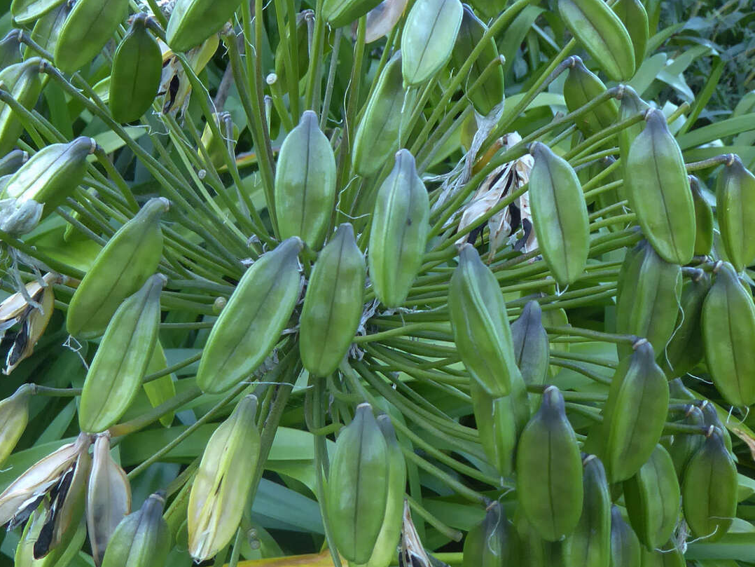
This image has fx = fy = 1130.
(1) What depth does the camera see pixel column 132, row 89 at?
Solution: 0.271 m
(2) Estimate, in the real 3D scene, the distance from pixel column 543, row 492 to the hanging seed pod at column 225, row 481.
Solution: 0.071 m
(3) What distance separates pixel column 132, row 89 from pixel column 684, row 442?
Solution: 0.162 m
(4) Which is further off, pixel column 417, row 62 or pixel column 684, row 442?
Solution: Pixel column 684, row 442
(5) what is distance of the hanging seed pod at column 225, row 481 to the camera
Solution: 0.254 m
(6) How far from the camera would you say pixel column 543, row 492 is?
Solution: 0.243 m
